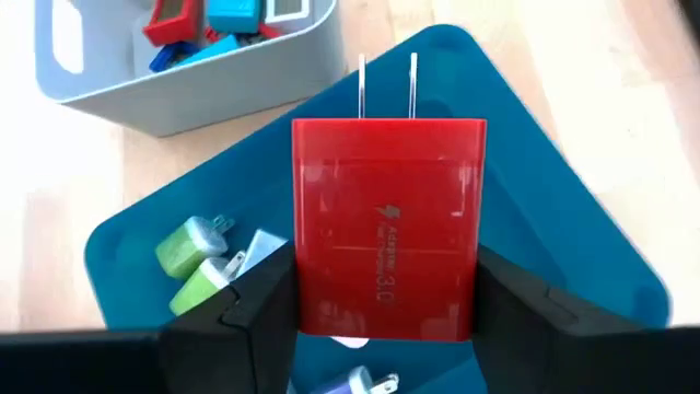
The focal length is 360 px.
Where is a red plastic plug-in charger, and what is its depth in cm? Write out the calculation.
Location: (389, 171)
Opposite edges: (386, 337), (389, 120)
Size in the image = sqrt((389 - 386)**2 + (337 - 120)**2) = 217 px
Real size ~ 5.2 cm
Depth = focal length * real size / size in the image = 360 * 5.2 / 217 = 8.6 cm
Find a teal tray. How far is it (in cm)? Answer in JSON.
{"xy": [548, 228], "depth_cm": 22.0}
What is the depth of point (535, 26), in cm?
25.5
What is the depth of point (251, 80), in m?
0.227
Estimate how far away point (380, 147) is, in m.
0.079
